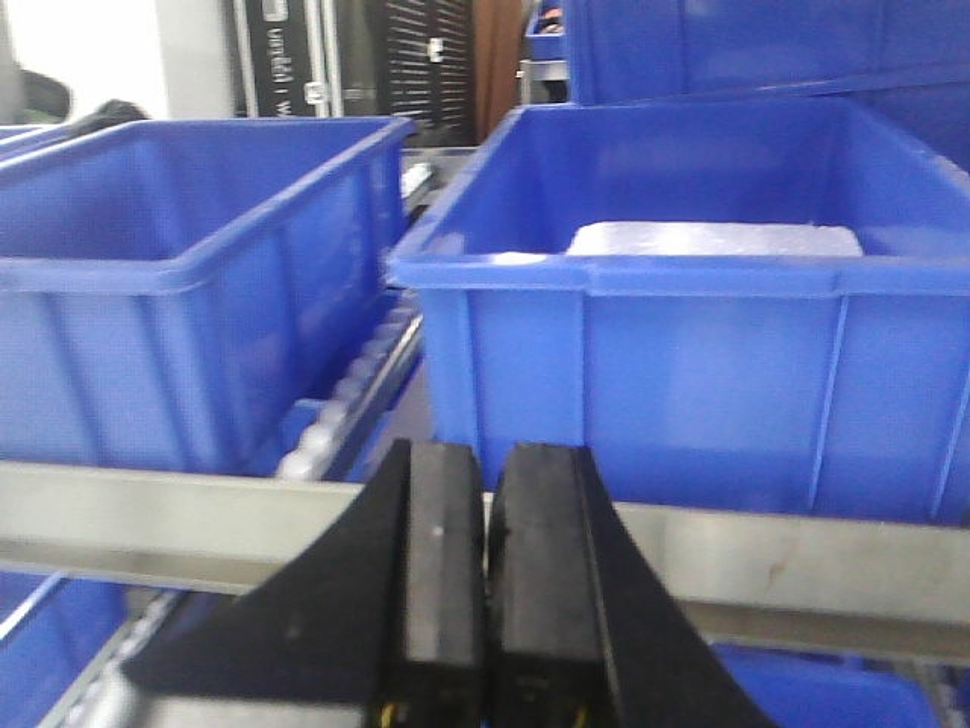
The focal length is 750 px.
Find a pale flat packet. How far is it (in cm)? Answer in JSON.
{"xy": [713, 237], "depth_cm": 72.7}
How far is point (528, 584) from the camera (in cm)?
8.8
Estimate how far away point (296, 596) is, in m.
0.077
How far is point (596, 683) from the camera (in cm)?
7.5
